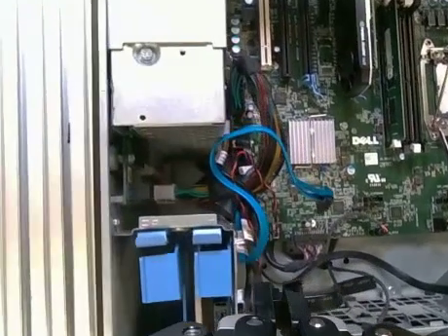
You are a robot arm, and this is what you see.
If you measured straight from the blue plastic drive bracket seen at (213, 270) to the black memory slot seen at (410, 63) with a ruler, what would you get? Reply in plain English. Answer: They're about 292 mm apart.
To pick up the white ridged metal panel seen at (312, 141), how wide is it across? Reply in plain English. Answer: Around 43 mm, I'd say.
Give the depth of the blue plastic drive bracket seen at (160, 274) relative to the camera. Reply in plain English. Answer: That's 216 mm.
